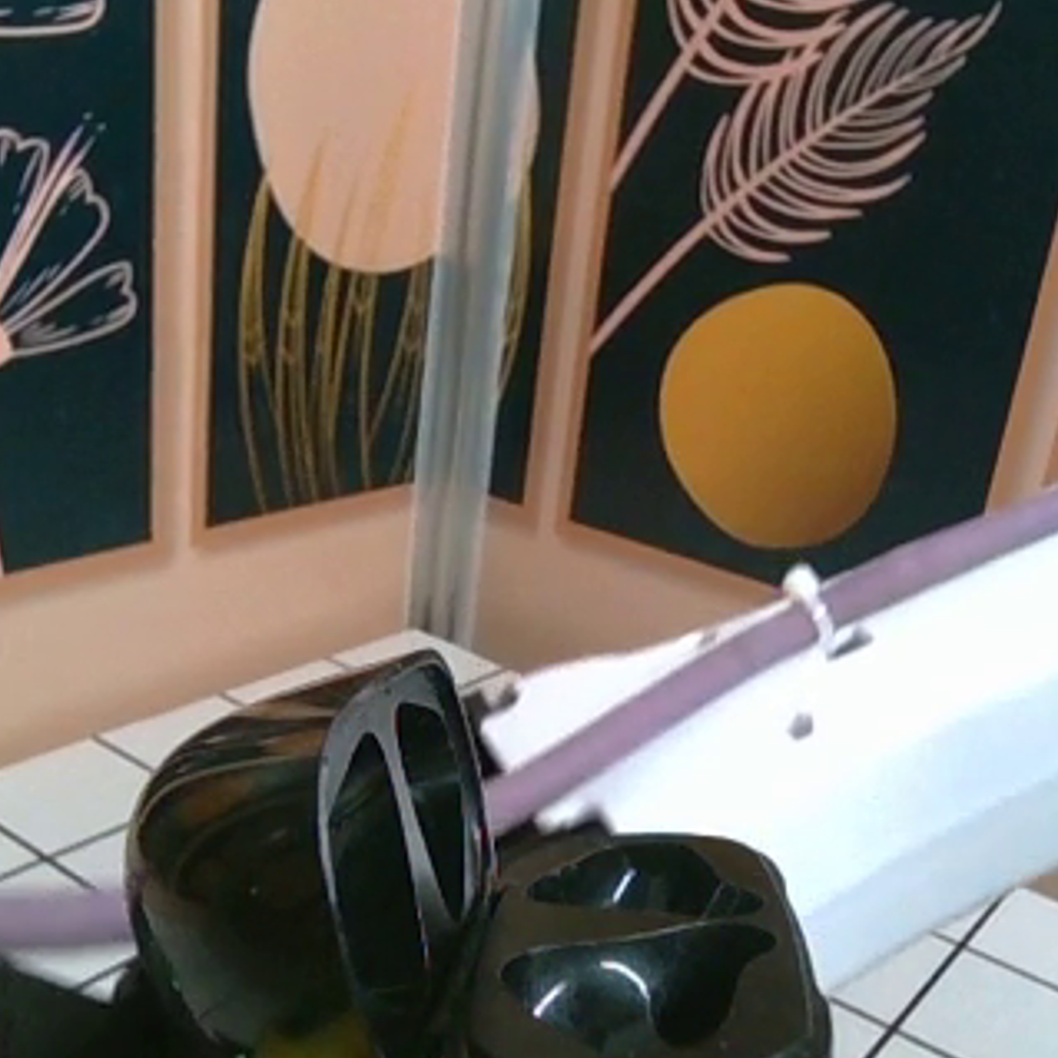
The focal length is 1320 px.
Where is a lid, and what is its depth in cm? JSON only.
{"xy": [306, 844], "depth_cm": 7.6}
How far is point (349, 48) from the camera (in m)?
0.831
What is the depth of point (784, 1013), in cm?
7.0
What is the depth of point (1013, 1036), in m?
0.665
